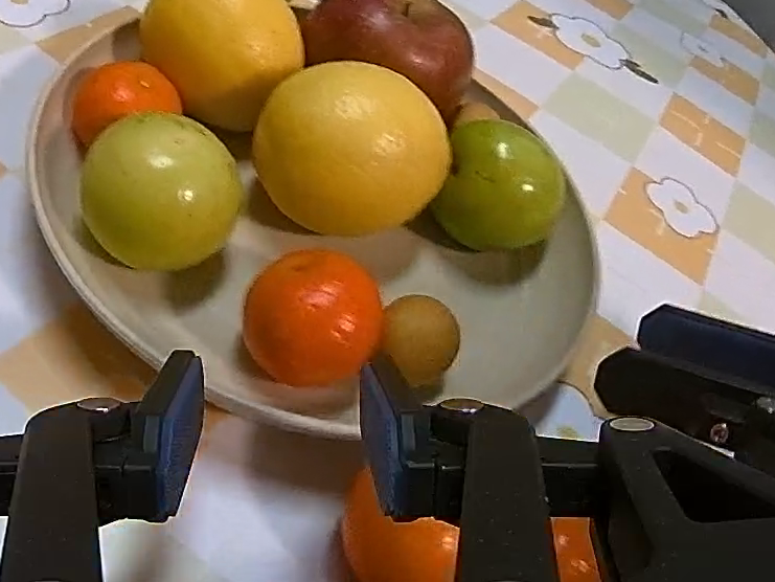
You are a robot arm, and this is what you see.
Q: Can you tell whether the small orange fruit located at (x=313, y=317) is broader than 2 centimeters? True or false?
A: true
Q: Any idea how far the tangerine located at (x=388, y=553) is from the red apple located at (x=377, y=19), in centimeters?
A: 17.9 centimeters
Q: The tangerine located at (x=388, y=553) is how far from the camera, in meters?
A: 0.165 meters
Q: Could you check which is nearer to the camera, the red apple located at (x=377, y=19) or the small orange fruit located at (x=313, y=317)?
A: the small orange fruit
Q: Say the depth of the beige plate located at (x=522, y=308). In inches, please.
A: 10.1 inches
